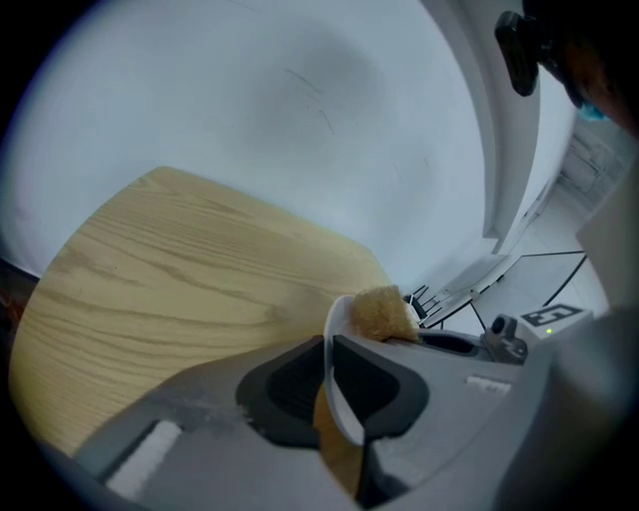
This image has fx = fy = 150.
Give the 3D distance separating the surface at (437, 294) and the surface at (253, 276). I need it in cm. About 185.0 centimeters.
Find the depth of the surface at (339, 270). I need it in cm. The camera is 28.1 centimeters from the surface at (339, 270).
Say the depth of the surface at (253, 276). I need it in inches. 6.4 inches or so.
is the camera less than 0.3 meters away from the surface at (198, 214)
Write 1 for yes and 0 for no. 1
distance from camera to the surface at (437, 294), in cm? Estimated at 138.9 centimeters.
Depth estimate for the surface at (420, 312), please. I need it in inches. The surface at (420, 312) sits about 41.5 inches away.
